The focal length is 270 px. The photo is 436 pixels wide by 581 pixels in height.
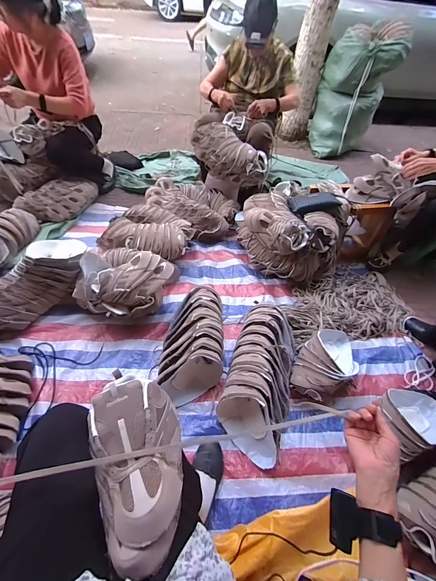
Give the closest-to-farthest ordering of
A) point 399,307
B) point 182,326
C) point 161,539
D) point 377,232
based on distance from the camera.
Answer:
1. point 161,539
2. point 182,326
3. point 399,307
4. point 377,232

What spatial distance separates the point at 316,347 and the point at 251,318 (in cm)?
26.1

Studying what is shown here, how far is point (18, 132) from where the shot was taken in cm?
147.6

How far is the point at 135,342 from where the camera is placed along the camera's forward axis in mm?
1105

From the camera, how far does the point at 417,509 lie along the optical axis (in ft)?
2.486

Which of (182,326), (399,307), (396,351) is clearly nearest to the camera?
(182,326)

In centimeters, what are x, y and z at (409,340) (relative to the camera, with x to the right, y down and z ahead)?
(88.0, 23.2, 125.6)

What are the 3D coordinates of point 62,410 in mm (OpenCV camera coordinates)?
(-286, 222, 494)

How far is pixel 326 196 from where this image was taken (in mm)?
1290

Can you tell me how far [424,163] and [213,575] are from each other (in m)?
1.621

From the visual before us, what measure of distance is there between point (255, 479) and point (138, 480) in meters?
0.586

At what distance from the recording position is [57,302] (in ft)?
3.876

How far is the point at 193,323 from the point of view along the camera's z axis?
1003mm

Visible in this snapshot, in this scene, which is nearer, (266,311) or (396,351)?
(266,311)

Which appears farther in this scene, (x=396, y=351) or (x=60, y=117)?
(x=60, y=117)

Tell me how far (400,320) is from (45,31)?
2202mm

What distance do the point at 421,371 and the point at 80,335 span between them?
4.690 ft

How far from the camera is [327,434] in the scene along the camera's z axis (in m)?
0.945

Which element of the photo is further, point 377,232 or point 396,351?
point 377,232

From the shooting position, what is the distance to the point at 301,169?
2248mm

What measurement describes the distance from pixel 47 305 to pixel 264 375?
95.0 centimetres

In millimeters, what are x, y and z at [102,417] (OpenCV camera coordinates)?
(-195, 216, 455)

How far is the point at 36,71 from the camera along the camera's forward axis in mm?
1457
